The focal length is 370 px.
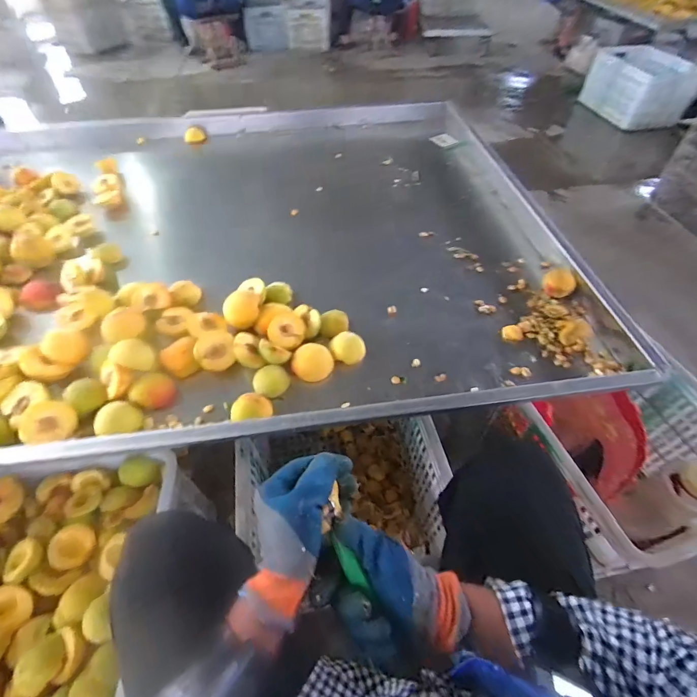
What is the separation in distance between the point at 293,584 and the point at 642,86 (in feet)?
7.84

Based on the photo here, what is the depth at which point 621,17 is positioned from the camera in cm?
196.5

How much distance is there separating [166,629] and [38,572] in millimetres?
327

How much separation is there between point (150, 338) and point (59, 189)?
0.56 m

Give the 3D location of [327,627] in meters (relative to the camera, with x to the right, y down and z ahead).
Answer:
(-0.018, 0.234, 0.313)

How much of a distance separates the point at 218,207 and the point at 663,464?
1444mm

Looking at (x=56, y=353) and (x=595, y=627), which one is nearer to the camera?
(x=595, y=627)

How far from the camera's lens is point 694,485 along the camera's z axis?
629 millimetres

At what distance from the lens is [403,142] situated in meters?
1.25

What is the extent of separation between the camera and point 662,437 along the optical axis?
779 mm

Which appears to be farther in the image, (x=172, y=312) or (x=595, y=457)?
(x=595, y=457)

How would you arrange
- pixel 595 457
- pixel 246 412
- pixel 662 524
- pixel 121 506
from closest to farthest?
pixel 246 412 < pixel 121 506 < pixel 662 524 < pixel 595 457

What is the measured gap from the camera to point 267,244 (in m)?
1.36

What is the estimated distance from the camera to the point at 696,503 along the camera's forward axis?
632 millimetres

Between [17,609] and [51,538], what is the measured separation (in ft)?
0.30

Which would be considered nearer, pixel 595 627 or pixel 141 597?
pixel 595 627

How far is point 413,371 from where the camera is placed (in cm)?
59.7

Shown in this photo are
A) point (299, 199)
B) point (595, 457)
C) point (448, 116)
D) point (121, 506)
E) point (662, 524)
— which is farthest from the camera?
point (299, 199)

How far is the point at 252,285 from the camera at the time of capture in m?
0.66

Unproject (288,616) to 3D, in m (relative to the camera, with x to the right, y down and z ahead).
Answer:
(-0.048, 0.216, 0.301)

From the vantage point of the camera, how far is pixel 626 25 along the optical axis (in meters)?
1.96

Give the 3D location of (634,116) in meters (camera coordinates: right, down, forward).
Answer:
(1.431, -1.164, 1.867)

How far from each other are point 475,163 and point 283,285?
701mm
